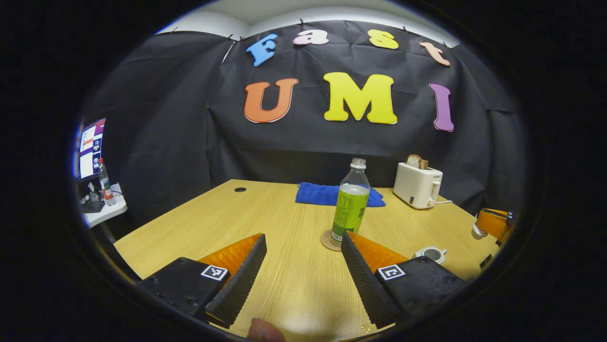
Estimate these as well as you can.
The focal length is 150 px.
Query: Point to a white toaster.
Result: (x=417, y=185)
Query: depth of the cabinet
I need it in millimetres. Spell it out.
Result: not in frame
Query: Can the camera see the wooden bench right now?
Result: yep
Query: How far is pixel (x=416, y=132) to pixel (x=303, y=67)? I need it in millimetres. Spell it out.
Result: six hundred seventy-eight millimetres
Query: What depth would a depth sensor at the camera report for pixel (x=288, y=231)? I need it in millimetres. Spell it out.
Result: three hundred thirty-one millimetres
Query: Point to the round coaster.
Result: (x=328, y=242)
